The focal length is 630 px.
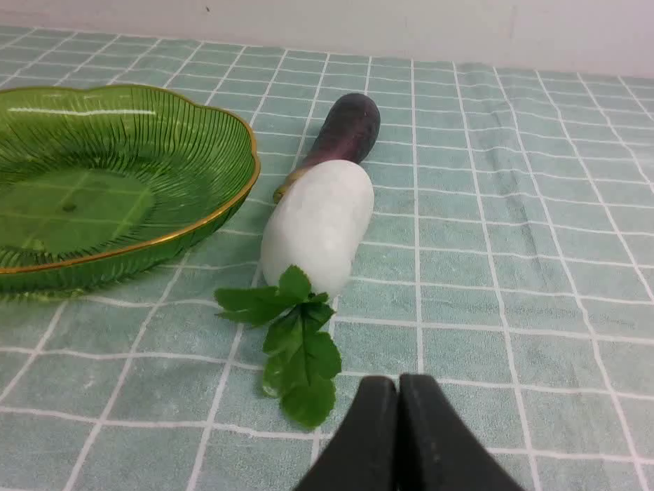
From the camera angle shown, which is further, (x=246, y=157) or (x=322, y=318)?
(x=246, y=157)

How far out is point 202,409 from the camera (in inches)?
11.60

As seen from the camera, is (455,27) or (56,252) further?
(455,27)

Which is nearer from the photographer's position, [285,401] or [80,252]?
[285,401]

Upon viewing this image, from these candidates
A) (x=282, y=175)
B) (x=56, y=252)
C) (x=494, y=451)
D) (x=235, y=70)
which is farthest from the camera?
(x=235, y=70)

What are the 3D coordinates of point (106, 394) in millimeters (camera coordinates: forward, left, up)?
(303, 101, -69)

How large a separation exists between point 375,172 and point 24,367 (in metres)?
0.282

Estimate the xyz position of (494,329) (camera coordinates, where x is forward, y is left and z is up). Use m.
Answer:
(0.344, -0.092, -0.046)

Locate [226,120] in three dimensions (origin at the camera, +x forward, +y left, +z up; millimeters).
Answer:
(481, 74, 92)

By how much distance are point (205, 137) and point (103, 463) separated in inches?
10.97

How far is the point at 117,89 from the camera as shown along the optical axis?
1.659 feet

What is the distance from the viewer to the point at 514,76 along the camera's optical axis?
0.698 meters

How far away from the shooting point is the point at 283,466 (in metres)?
0.271

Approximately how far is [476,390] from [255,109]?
370 millimetres

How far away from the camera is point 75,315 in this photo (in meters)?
0.347

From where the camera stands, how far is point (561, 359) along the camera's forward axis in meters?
0.327

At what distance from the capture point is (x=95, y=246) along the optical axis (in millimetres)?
400

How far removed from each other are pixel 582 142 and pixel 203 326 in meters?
0.387

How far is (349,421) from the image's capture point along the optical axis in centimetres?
9.6

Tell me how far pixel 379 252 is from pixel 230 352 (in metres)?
0.125

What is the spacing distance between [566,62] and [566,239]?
37.1 centimetres

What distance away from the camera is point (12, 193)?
0.450m

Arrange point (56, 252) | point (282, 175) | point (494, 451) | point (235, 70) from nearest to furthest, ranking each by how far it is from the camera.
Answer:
point (494, 451)
point (56, 252)
point (282, 175)
point (235, 70)
